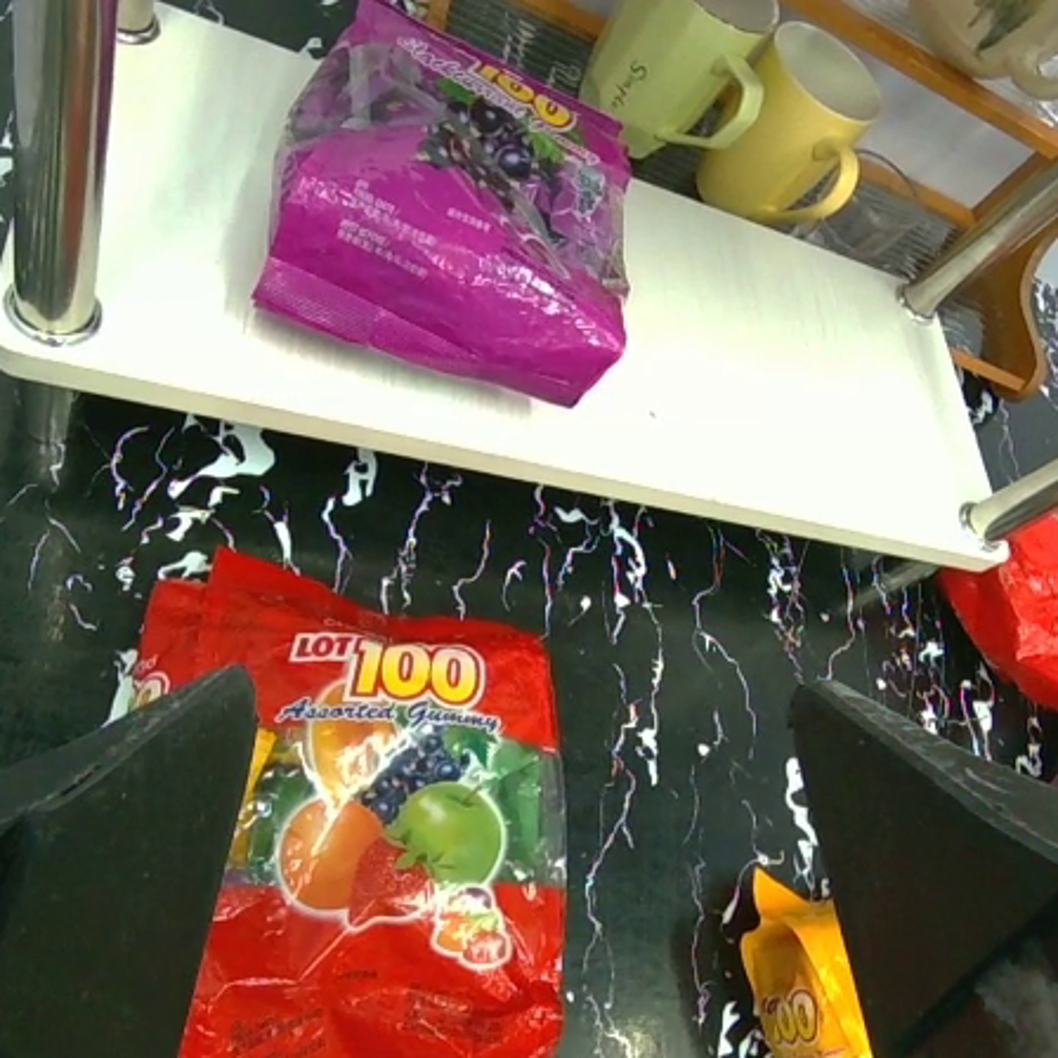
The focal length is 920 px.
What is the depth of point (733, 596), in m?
0.494
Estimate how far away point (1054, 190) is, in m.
0.491
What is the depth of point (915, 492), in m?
0.495
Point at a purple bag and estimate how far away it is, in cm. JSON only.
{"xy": [447, 237], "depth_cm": 32.3}
